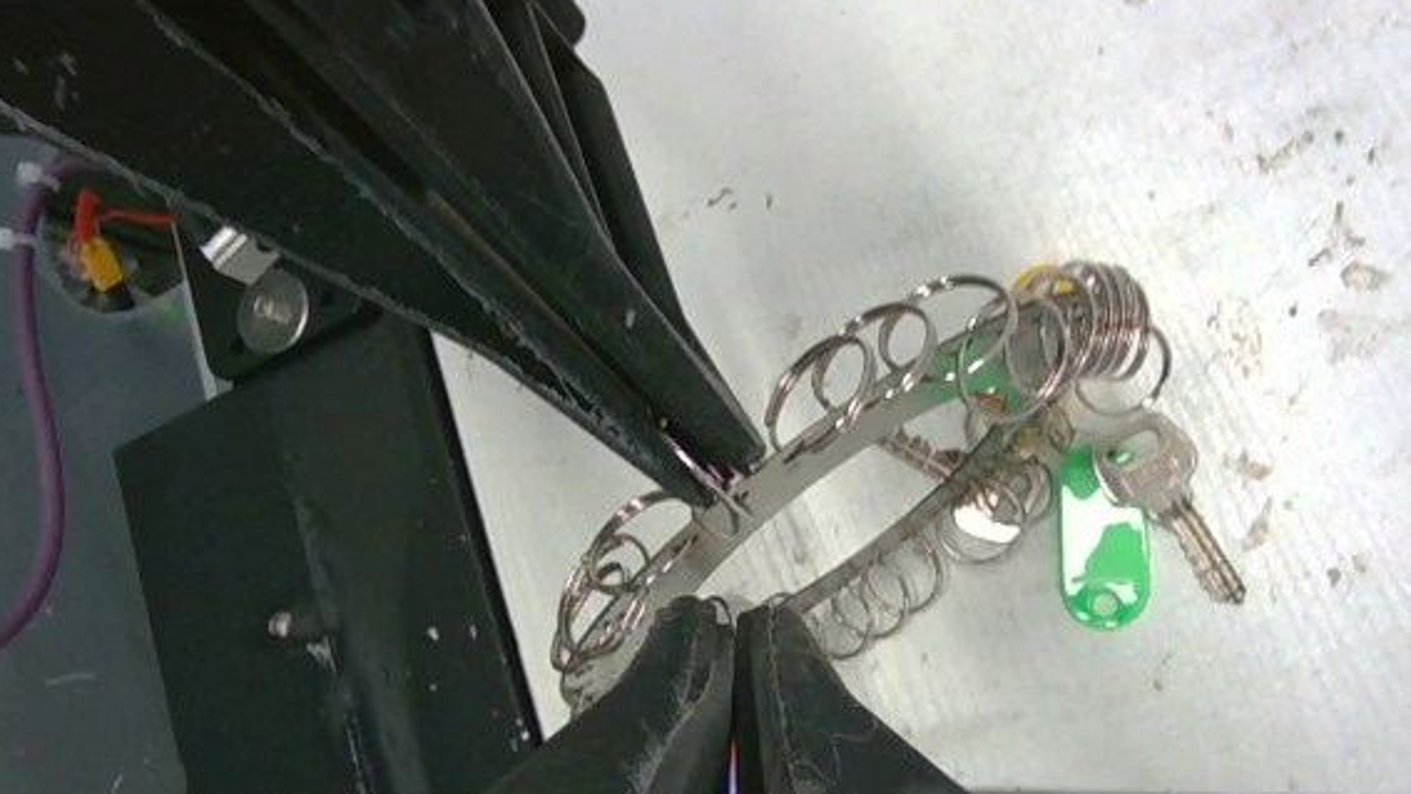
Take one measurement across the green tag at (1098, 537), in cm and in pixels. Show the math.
Physical span ≈ 2.1 cm
Opposite edges: (1061, 539), (1146, 535)
Apparent span = sqrt((1146 - 1061)^2 + (539 - 535)^2) = 85 px
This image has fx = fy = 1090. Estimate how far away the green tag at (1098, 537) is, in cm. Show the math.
Depth = focal length * physical span / apparent span = 1090 * 2.1 / 85 = 26.9 cm
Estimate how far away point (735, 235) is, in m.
0.329
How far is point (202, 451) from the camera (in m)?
0.386
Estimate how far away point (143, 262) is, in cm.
40.3
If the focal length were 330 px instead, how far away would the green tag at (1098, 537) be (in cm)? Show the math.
Depth = focal length * physical span / apparent span = 330 * 2.1 / 85 = 8.2 cm
